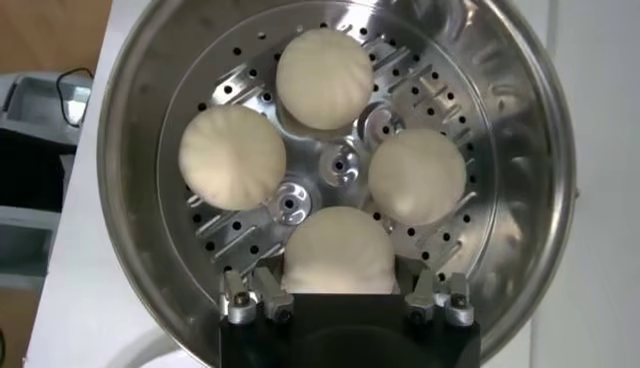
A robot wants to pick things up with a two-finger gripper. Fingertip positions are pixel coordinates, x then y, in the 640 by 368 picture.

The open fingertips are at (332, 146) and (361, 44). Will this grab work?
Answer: Yes

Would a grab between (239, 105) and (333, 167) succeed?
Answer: No

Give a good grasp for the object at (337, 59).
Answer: [[268, 68], [376, 101]]

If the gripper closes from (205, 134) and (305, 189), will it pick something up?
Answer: No

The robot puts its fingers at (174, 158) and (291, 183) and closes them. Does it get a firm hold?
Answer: No

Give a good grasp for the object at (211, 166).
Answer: [[214, 216], [259, 107]]

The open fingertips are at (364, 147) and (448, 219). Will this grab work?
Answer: Yes

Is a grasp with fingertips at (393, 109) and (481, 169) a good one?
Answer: No

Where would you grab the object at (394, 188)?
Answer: [[394, 124], [430, 232]]

